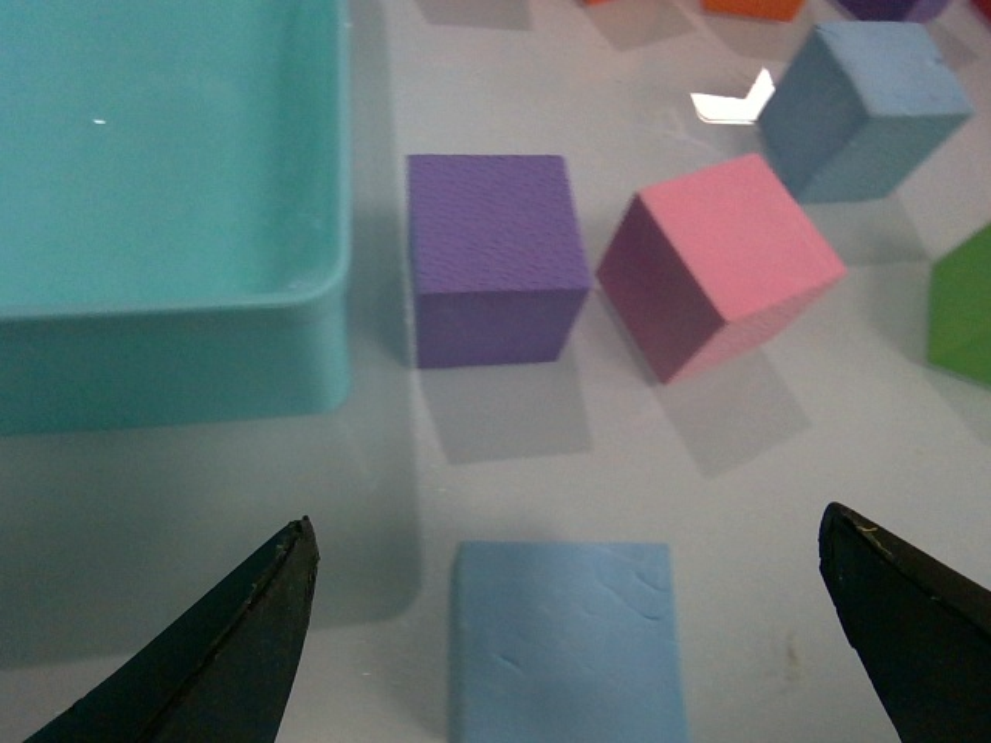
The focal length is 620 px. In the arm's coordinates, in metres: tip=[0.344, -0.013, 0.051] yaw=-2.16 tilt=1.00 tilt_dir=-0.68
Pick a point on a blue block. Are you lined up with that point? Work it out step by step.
Blue block: at (869, 99)
Where the gripper would land, going straight down: (484, 582)
Gap right in the picture: about 0.167 m
Gap up in the picture: about 0.208 m
Picture right, in the arm's axes = (cos(yaw), sin(yaw)) = (cos(-2.16), sin(-2.16)) = (-0.556, -0.831)
Picture up, in the arm's axes = (-sin(yaw), cos(yaw)) = (0.831, -0.556)
Move = gap right * picture right + gap up * picture up = 0.167 * (-0.556, -0.831) + 0.208 * (0.831, -0.556) = (0.080, -0.254) m
Goal = tip + move = (0.344, -0.013) + (0.080, -0.254) = (0.424, -0.267) m
Distance to move = sqrt(0.080^2 + (-0.254)^2) = 0.266 m
Lined up (within 0.02 m)? 0.266 >= 0.02, so no
